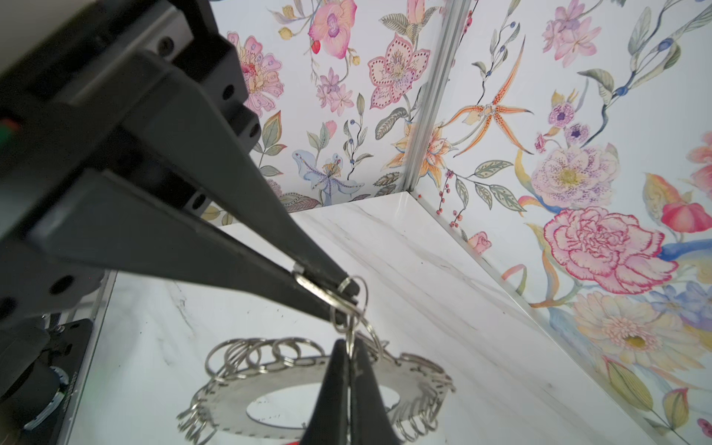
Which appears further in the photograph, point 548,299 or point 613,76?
point 548,299

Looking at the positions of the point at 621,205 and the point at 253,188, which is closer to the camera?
the point at 253,188

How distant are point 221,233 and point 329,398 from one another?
0.167 ft

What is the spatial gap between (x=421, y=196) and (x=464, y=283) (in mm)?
325

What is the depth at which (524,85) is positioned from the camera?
0.480 m

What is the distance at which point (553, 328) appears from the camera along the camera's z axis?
49.5cm

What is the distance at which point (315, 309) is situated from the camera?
80 millimetres

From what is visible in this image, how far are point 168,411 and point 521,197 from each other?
679mm

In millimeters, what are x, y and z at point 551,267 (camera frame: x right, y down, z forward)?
(400, 104, 486)

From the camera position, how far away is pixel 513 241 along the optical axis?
0.548 metres

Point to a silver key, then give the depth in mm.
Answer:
(306, 280), 78 mm

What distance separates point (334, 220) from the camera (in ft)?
2.069

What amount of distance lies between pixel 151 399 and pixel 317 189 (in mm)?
505

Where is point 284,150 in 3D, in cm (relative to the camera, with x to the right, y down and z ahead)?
(-14.9, -13.5, 59.9)

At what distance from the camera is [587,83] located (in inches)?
15.76

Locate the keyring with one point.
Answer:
(227,397)

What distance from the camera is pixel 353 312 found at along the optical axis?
0.284 ft

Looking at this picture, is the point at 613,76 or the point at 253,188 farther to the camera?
the point at 613,76

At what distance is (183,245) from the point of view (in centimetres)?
6.3
